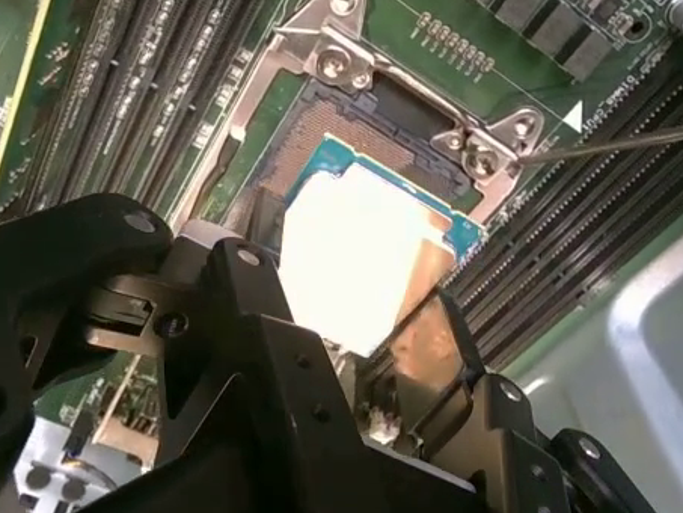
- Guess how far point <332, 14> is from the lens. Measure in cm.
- I'd estimate 14.1 centimeters.
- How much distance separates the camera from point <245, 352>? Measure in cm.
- Approximately 8.8 centimeters.
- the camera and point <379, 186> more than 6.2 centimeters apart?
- yes
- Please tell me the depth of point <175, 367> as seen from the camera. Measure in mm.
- 106 millimeters, roughly.
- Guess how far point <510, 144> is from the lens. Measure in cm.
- About 15.9 centimeters from the camera.
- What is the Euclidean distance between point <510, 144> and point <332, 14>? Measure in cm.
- About 5.6 centimeters.
